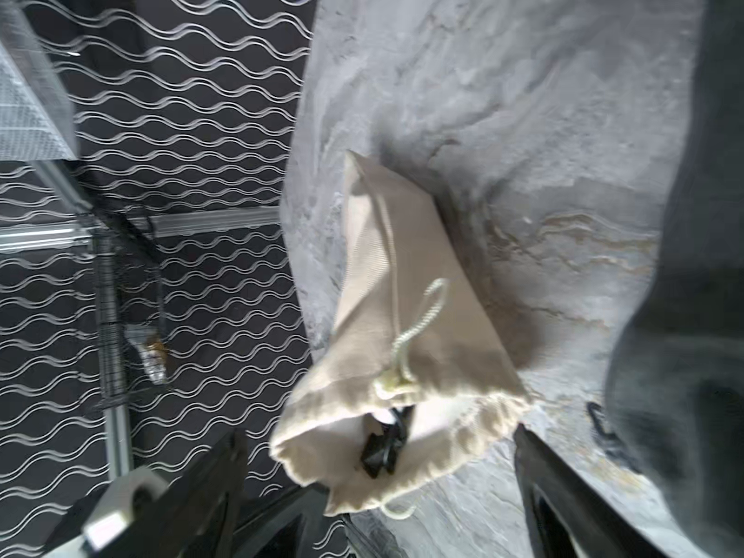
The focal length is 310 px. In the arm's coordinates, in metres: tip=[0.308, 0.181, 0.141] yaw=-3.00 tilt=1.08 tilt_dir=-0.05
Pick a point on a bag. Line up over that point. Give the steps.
Bag: pixel (416, 349)
Going straight down, the gripper lands at: (620, 344)
Error right in the picture ≈ -0.058 m
Error up in the picture ≈ -0.011 m
Picture right, in the arm's axes = (cos(yaw), sin(yaw)) = (cos(-3.00), sin(-3.00)) = (-0.990, -0.141)
Picture up, in the arm's axes = (-sin(yaw), cos(yaw)) = (0.141, -0.990)
Move = error right × picture right + error up × picture up = -0.058 × (-0.990, -0.141) + (-0.011) × (0.141, -0.990) = (0.056, 0.019) m
New position = tip + move = (0.308, 0.181) + (0.056, 0.019) = (0.364, 0.200) m
Distance to move = √(0.056² + 0.019²) = 0.059 m
Lined up already (within 0.02 m)? 0.059 ≥ 0.02, so no
